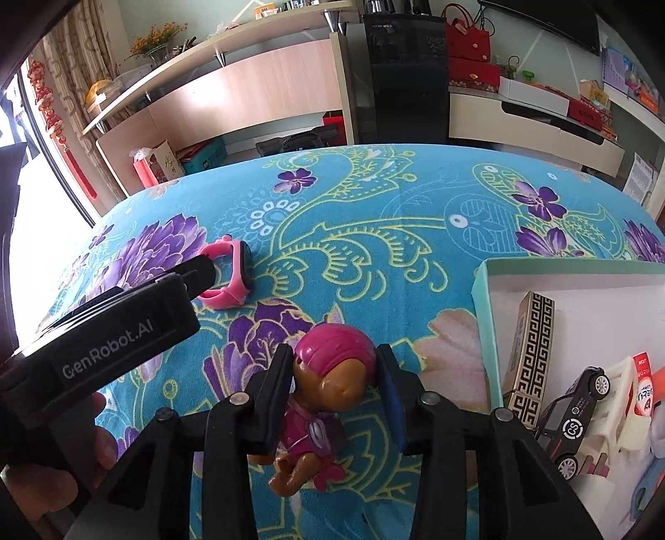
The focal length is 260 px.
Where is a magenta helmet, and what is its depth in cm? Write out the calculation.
Pixel: (328, 344)
Edges: (297, 344), (375, 356)
Size in the image = sqrt((375 - 297)^2 + (356 - 344)^2) = 79 px
Actual size: about 3.3 cm
Depth = focal length * actual size / size in the image = 260 * 3.3 / 79 = 10.9 cm
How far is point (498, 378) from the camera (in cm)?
8.5
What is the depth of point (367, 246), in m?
0.18
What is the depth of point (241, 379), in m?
0.14
